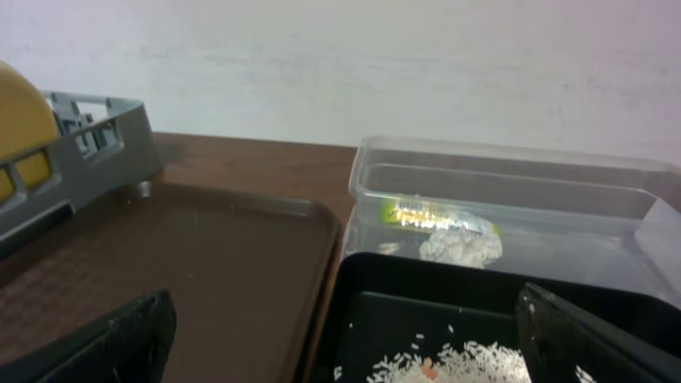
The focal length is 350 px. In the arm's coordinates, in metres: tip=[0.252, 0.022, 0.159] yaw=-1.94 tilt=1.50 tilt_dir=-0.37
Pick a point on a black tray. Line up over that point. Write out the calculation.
Black tray: at (427, 282)
Where the gripper would land: below the image
Error right in the image ≈ 0.080 m
Error up in the image ≈ 0.166 m
Image right, in the arm's axes = (cos(yaw), sin(yaw)) = (cos(-1.94), sin(-1.94)) = (-0.361, -0.933)
Image up, in the arm's axes = (-sin(yaw), cos(yaw)) = (0.933, -0.361)
Move = error right · image right + error up · image up = 0.080 · (-0.361, -0.933) + 0.166 · (0.933, -0.361) = (0.126, -0.135) m
Target = tip + move = (0.252, 0.022) + (0.126, -0.135) = (0.378, -0.113) m
Length of the move = √(0.126² + (-0.135)²) = 0.185 m
Lined up already (within 0.02 m)? 0.185 ≥ 0.02, so no
